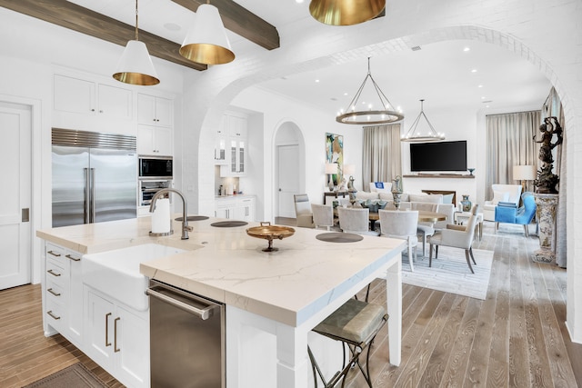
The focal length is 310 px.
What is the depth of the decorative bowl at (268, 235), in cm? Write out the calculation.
Endpoints: (246, 232), (295, 232)
Physical size: about 28.1 cm
Size in pixels = 295 - 246 = 49 px
Depth = focal length * physical size / size in pixels = 310 * 28.1 / 49 = 177.8 cm
